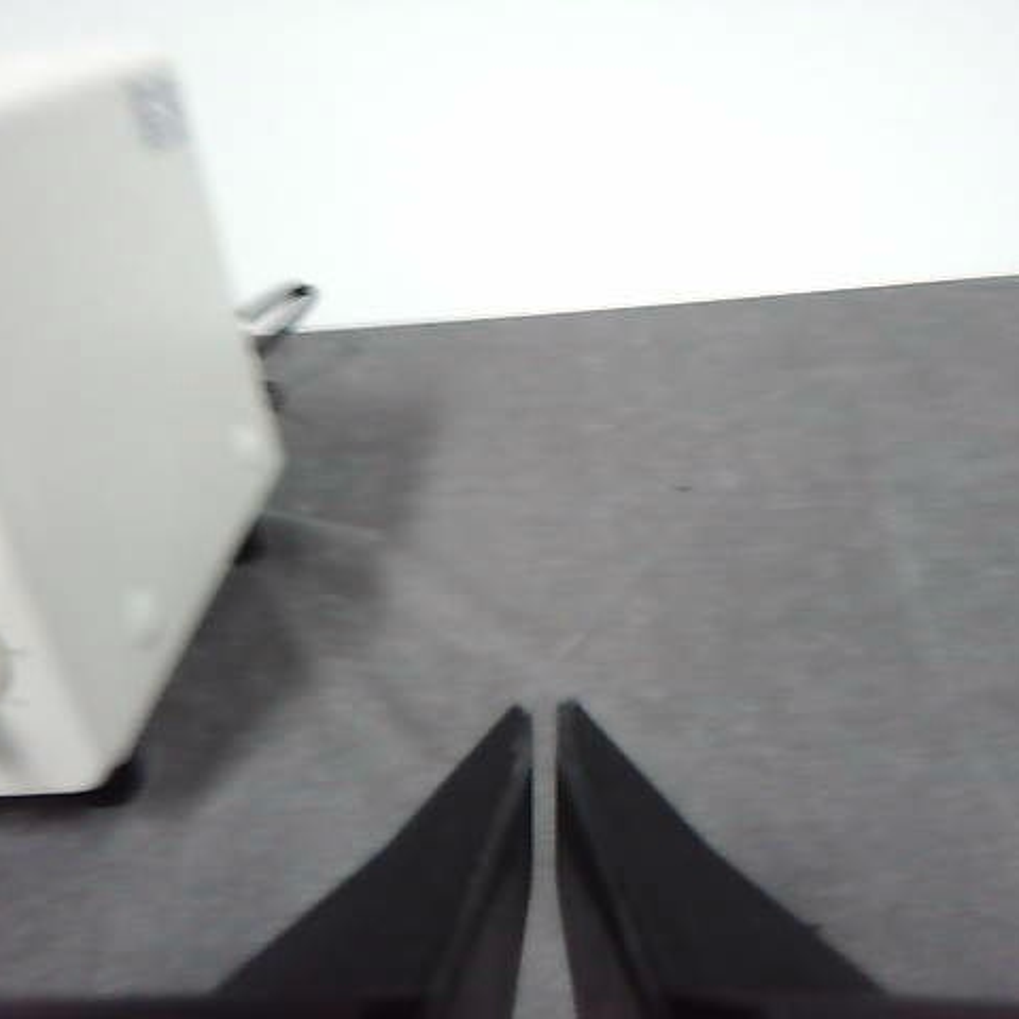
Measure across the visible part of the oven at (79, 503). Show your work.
Physical size ≈ 20.5 cm
Endpoints: (79, 73), (79, 795)
Size in the image = 795 - 73 = 722 px
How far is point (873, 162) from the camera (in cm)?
62.8
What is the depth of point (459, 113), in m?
0.615
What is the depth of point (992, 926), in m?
0.243
